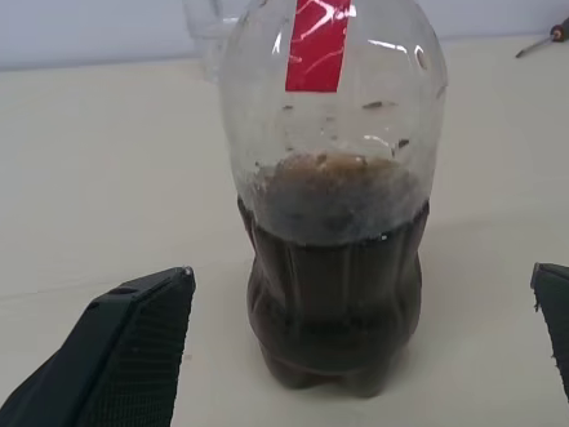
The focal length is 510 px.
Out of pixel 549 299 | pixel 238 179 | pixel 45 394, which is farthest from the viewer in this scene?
pixel 238 179

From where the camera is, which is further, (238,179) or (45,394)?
(238,179)

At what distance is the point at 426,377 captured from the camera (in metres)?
0.18

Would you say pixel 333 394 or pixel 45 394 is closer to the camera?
pixel 45 394

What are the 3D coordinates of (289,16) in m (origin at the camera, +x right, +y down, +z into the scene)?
(0.001, -0.046, 0.120)

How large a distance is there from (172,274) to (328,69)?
0.06m

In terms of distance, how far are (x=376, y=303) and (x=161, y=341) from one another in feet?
0.28

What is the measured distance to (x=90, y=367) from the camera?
6.5cm

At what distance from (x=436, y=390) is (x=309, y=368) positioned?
4.7 centimetres

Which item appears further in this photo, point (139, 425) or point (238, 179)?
point (238, 179)

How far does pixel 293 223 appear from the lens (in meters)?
0.14

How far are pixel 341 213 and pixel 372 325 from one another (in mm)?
45

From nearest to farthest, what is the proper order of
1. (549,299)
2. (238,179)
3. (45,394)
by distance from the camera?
(45,394)
(549,299)
(238,179)

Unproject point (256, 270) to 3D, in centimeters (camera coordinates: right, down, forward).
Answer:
(-0.9, 2.0, 17.6)

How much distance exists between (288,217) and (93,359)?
0.257 ft

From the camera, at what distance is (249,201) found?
0.14 metres

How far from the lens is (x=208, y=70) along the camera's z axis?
17.96 inches

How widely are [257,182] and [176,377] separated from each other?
6.2 centimetres

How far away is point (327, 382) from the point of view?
0.18 metres

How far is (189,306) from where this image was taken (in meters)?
0.10

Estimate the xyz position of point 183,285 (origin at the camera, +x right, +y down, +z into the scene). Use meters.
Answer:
(-0.019, 0.014, 0.100)

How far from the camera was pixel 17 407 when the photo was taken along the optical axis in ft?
0.21

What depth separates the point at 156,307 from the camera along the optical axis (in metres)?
0.08
